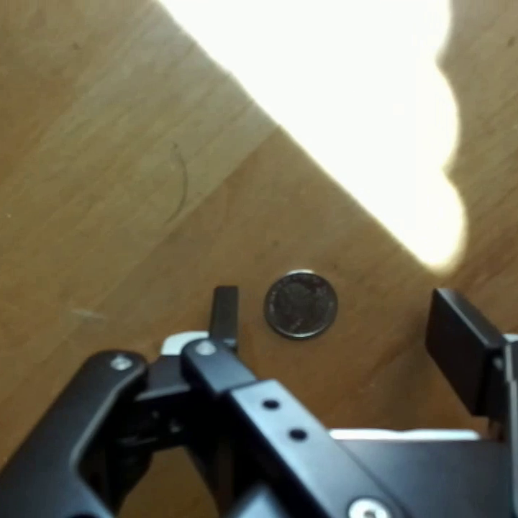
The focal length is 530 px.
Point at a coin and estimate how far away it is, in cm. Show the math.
Pixel: (301, 306)
Edges: (265, 305), (337, 305)
Size in pixels = 337 - 265 = 72 px
Real size ≈ 2.4 cm
Distance from the camera = focal length * real size / size in pixels = 530 * 2.4 / 72 = 17.7 cm
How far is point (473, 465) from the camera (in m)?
0.089
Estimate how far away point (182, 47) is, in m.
0.151
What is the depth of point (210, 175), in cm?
16.2
